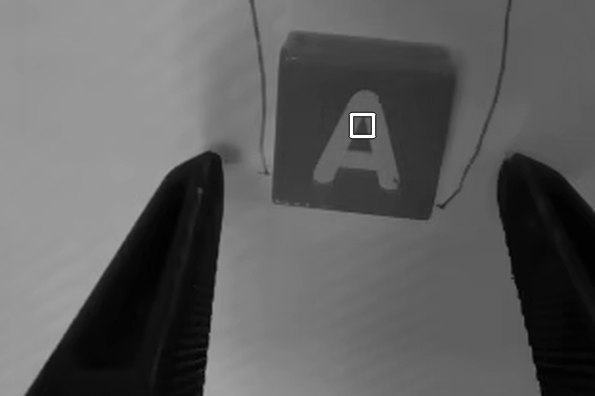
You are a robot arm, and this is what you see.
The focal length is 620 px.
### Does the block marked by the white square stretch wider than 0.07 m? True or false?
False

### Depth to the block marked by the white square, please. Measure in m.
0.105 m or so.

